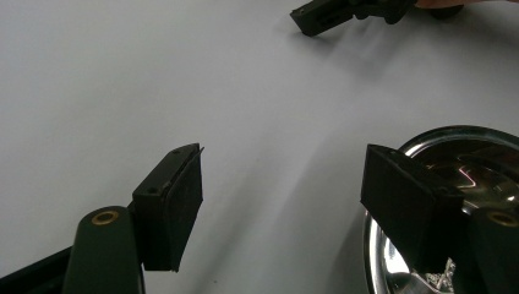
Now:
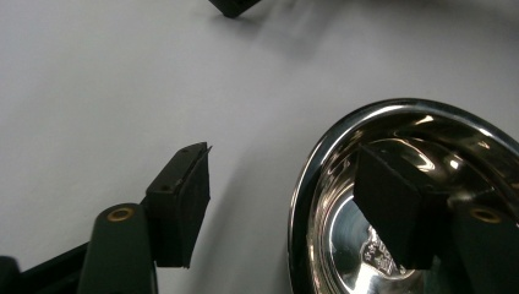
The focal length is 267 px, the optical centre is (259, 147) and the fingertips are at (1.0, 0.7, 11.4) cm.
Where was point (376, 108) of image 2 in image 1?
[441, 133]
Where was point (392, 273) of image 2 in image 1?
[441, 288]
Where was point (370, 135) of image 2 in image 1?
[432, 157]
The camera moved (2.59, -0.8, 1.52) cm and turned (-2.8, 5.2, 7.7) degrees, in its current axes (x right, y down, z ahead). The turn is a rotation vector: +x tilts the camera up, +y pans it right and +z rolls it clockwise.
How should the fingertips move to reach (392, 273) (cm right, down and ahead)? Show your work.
Same point in image 1: (441, 288)
Lens distortion: small
Without the rotation = (441, 288) rotated by (2.8, -5.2, -7.7) degrees = (419, 243)
Parallax in y = 243 - 273 = -30 px
Pixels from centre = 243 - 147 = 96 px
Depth = (focal length * move down - pixels from centre * move ahead) / parallax = (267 * (-0.8) - 96 * 1.52) / (-30) = (-213.6 - 145.92) / (-30) = -359.52 / (-30) = 12.0 cm
Right of the camera = (x - centre x) * depth / focal length = (392 - 259) * 12.0 / 267 = 6.0 cm
Down from the camera = (y - centre y) * depth / focal length = (273 - 147) * 12.0 / 267 = 5.7 cm
Offset = (right, down, depth) - fingertips = (6.0, 5.7, 12.0) - (1.0, 0.7, 11.4) = (5.0, 5.0, 0.6) cm
If I closed now, would that point be between the fingertips? no
